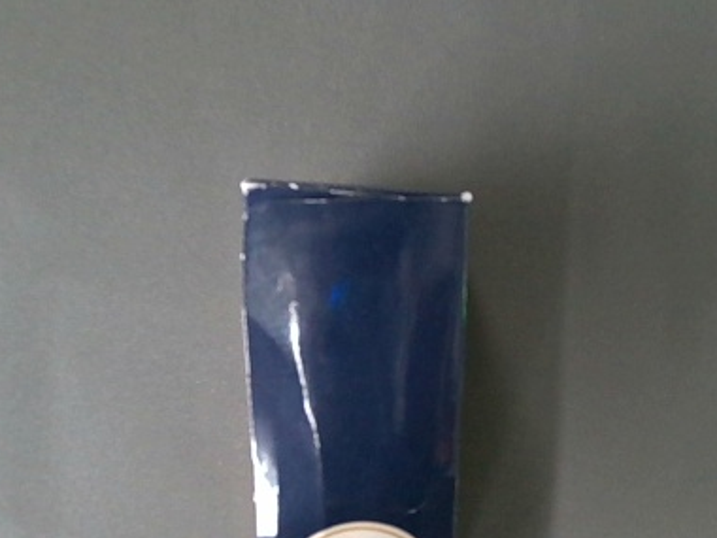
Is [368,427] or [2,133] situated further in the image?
[2,133]

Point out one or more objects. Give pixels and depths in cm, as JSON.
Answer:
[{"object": "box", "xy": [355, 423], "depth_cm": 13.3}]

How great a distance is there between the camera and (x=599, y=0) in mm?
243

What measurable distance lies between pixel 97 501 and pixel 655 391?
20.4 centimetres

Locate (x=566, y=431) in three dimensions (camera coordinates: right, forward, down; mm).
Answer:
(76, 255, 59)

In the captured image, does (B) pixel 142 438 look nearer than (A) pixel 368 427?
No

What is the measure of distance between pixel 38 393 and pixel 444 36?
0.185 metres

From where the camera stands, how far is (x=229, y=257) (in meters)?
0.259

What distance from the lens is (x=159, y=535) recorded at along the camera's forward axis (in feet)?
0.875

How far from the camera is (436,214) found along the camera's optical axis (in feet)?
0.437

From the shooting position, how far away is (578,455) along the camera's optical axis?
25.6cm

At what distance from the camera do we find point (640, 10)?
24.3cm

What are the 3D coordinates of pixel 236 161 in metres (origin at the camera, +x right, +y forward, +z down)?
(-0.040, 0.257, -0.035)

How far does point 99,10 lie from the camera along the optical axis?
0.257 m

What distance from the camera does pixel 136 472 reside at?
0.266 meters

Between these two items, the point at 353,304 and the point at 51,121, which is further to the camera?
the point at 51,121

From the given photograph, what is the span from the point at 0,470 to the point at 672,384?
0.241 metres

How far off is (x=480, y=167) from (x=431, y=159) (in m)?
0.017
